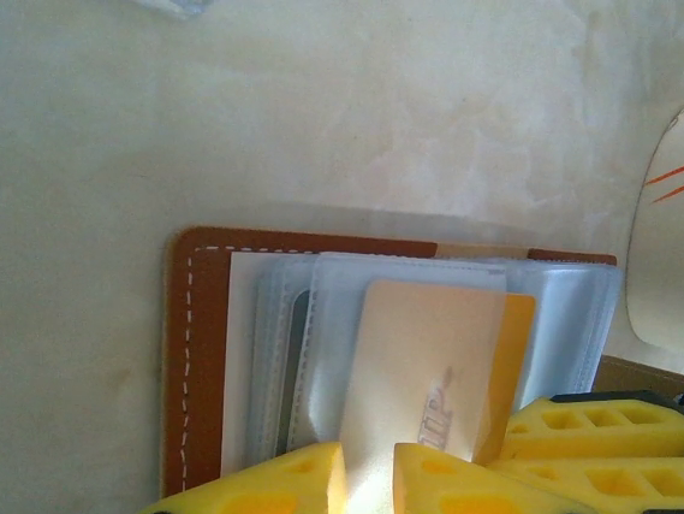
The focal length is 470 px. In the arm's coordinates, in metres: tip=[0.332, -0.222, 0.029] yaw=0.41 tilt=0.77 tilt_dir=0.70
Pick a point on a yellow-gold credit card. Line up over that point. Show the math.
Yellow-gold credit card: pixel (434, 361)
Going straight down, the gripper lands at: (357, 459)
Gap right in the picture ~ 0.020 m
Gap up in the picture ~ 0.016 m
Picture right, in the arm's axes = (cos(yaw), sin(yaw)) = (cos(0.41), sin(0.41)) = (0.917, 0.399)
Picture up, in the arm's axes = (-sin(yaw), cos(yaw)) = (-0.399, 0.917)
Move = gap right * picture right + gap up * picture up = 0.020 * (0.917, 0.399) + 0.016 * (-0.399, 0.917) = (0.012, 0.023) m
New position = tip + move = (0.332, -0.222) + (0.012, 0.023) = (0.344, -0.199) m
Distance to move = sqrt(0.012**2 + 0.023**2) = 0.026 m
Lined up before the move (within 0.02 m)? 0.026 >= 0.02, so no
